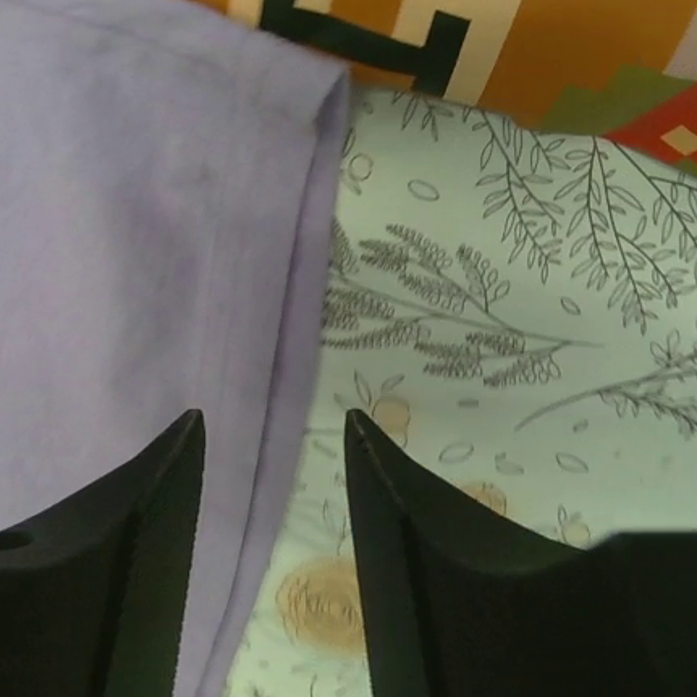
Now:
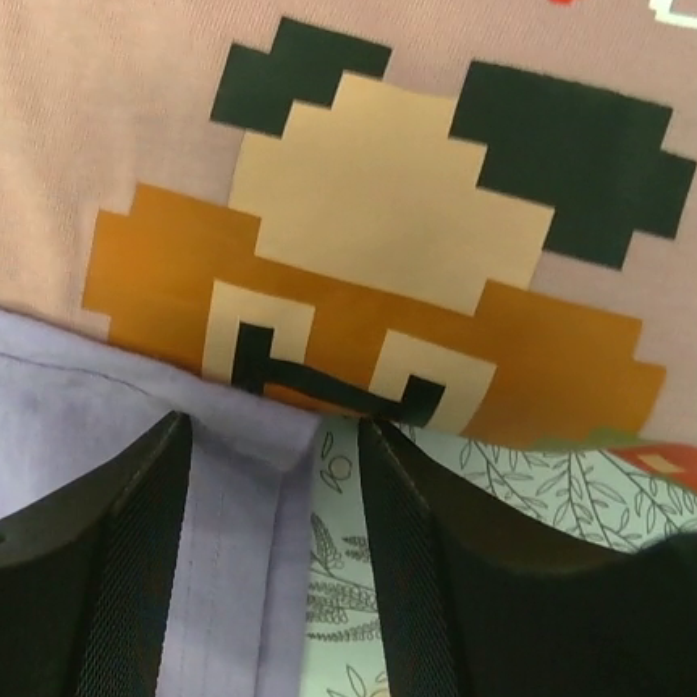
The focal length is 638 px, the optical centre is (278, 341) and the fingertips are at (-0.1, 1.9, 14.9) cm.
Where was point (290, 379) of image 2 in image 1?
[315, 34]
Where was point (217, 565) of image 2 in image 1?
[237, 271]
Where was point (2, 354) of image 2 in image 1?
[33, 7]
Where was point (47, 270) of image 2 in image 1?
out of view
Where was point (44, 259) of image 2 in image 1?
out of view
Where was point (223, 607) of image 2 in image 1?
[242, 320]
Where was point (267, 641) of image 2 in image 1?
[282, 347]
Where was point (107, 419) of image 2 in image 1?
[137, 99]
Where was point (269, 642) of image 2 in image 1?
[283, 349]
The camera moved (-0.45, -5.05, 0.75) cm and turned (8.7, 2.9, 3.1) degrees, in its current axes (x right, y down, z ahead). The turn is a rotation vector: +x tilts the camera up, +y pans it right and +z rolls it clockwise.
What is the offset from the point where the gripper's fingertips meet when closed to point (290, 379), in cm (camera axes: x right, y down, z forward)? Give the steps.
Match in image 1: (315, 34)
Lens distortion: small
Without the rotation = (315, 34) rotated by (-8.7, -2.9, -3.1) degrees = (268, 146)
Shift in y = 146 - 379 = -233 px
Pixels from centre = 146 - 341 = -195 px
Depth = (focal length * move down - pixels from centre * move ahead) / shift = (638 * (-5.05) - (-195) * 0.75) / (-233) = (-3221.9 - (-146.25)) / (-233) = -3075.65 / (-233) = 13.2 cm
Right of the camera = (x - centre x) * depth / focal length = (290 - 278) * 13.2 / 638 = 0.2 cm
Down from the camera = (y - centre y) * depth / focal length = (379 - 341) * 13.2 / 638 = 0.8 cm
Offset = (right, down, depth) - fingertips = (0.2, 0.8, 13.2) - (-0.1, 1.9, 14.9) = (0.3, -1.1, -1.7) cm
Would closing now pinch that exact spot? no
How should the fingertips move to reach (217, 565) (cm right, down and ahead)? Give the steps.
Match in image 1: (237, 271)
Lens distortion: small
Without the rotation = (237, 271) rotated by (-8.7, -2.9, -3.1) degrees = (204, 371)
Shift in y = 371 - 565 = -194 px
Pixels from centre = 371 - 341 = 30 px
Depth = (focal length * move down - pixels from centre * move ahead) / shift = (638 * (-5.05) - 30 * 0.75) / (-194) = (-3221.9 - 22.5) / (-194) = -3244.4 / (-194) = 16.7 cm
Right of the camera = (x - centre x) * depth / focal length = (217 - 278) * 16.7 / 638 = -1.6 cm
Down from the camera = (y - centre y) * depth / focal length = (565 - 341) * 16.7 / 638 = 5.9 cm
Offset = (right, down, depth) - fingertips = (-1.6, 5.9, 16.7) - (-0.1, 1.9, 14.9) = (-1.5, 4.0, 1.8) cm
Would closing now pinch that exact spot? no
